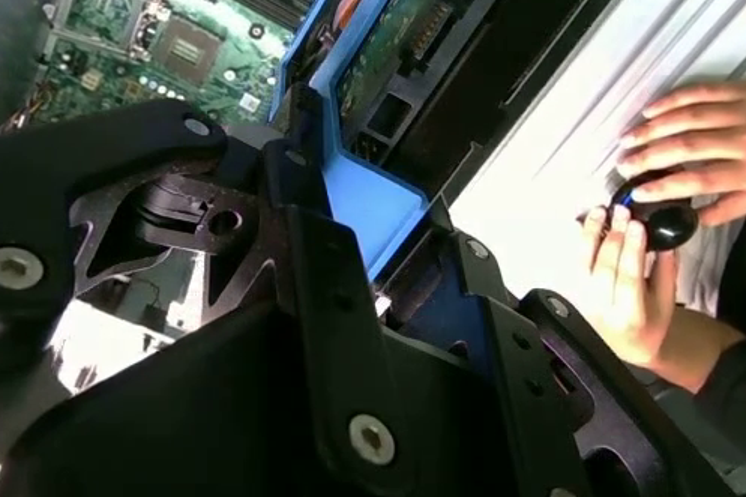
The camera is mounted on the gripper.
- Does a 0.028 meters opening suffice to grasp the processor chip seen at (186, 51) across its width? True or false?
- False.
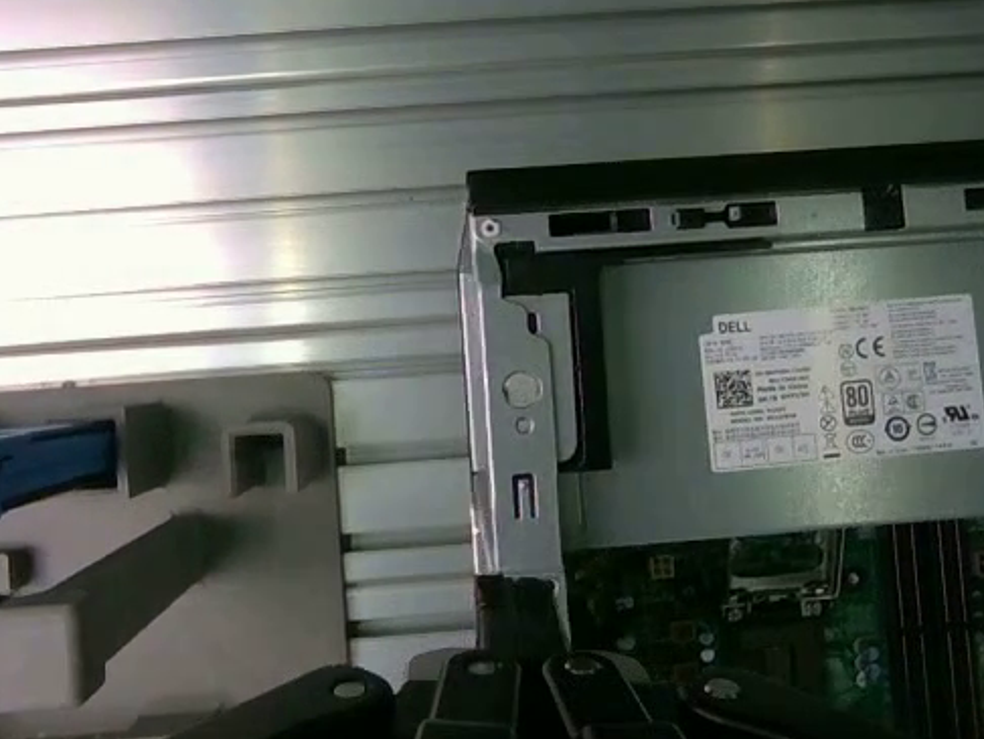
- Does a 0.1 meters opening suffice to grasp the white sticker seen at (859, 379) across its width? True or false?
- True.
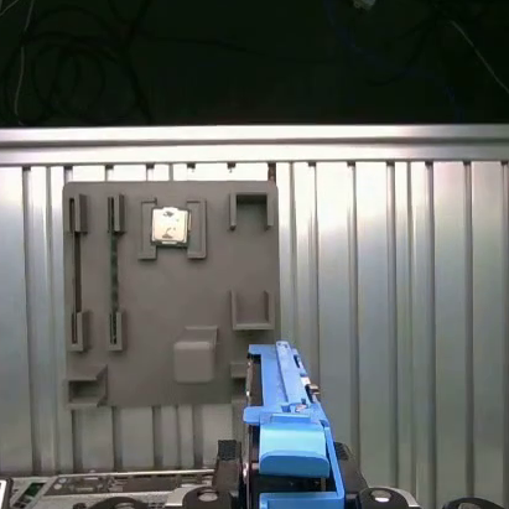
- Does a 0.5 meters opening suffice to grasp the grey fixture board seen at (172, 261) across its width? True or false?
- True.
